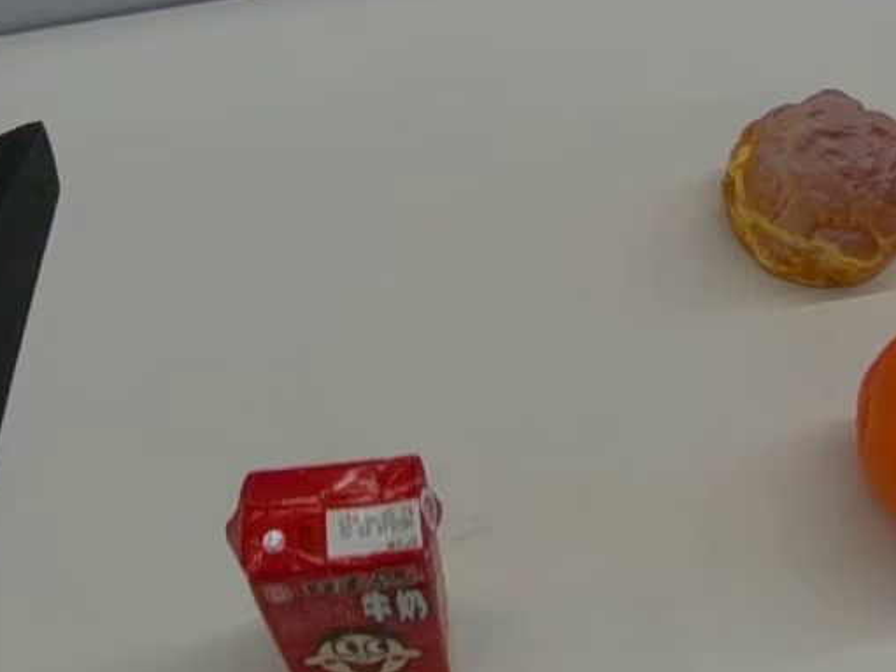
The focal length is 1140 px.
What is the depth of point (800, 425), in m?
0.405
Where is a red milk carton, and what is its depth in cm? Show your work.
Position in the image: (335, 525)
Opposite edges: (253, 590), (440, 572)
Apparent span = sqrt((440 - 253)^2 + (590 - 572)^2) = 188 px
Actual span ≈ 5.0 cm
Distance = focal length * actual span / apparent span = 1140 * 5.0 / 188 = 30.3 cm
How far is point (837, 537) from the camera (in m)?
0.374
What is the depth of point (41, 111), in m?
0.570
